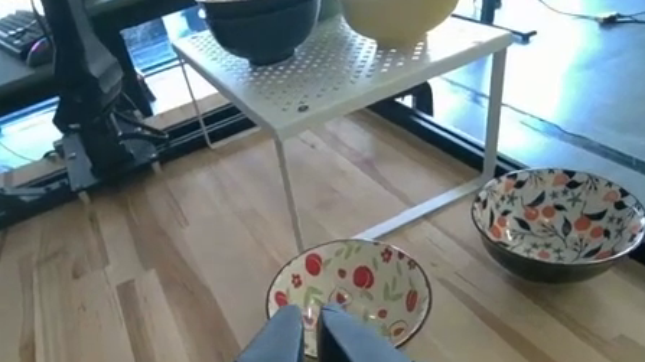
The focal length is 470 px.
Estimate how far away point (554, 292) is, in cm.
37.8
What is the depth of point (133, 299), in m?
0.48
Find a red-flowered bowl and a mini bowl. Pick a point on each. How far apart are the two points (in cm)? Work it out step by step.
Red-flowered bowl: pixel (357, 273), depth: about 39.7 cm
Mini bowl: pixel (559, 219), depth: about 40.9 cm
Offset across the image: about 18.6 cm
Depth offset = 40.9 - 39.7 = 1.2 cm
Distance = sqrt(offset across the image^2 + depth offset^2) = sqrt(18.6^2 + 1.2^2) = 18.6 cm
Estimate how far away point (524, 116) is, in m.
2.17
